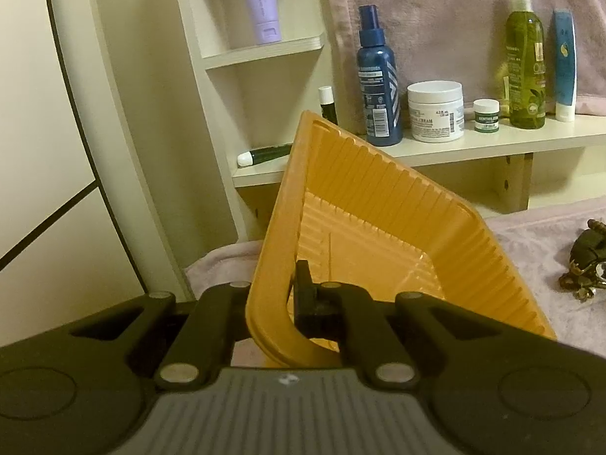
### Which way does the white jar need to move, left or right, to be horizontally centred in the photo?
left

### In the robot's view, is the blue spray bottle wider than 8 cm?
no

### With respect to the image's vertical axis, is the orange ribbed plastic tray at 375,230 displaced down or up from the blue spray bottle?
down

